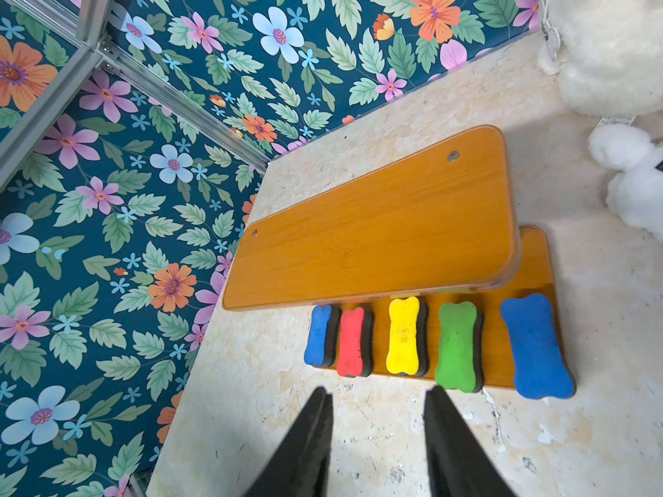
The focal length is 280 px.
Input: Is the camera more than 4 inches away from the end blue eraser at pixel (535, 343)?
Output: Yes
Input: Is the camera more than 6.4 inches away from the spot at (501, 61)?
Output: Yes
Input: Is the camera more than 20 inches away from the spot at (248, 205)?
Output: Yes
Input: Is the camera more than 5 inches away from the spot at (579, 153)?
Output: Yes
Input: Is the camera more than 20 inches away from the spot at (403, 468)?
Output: No
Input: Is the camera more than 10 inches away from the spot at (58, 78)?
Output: Yes
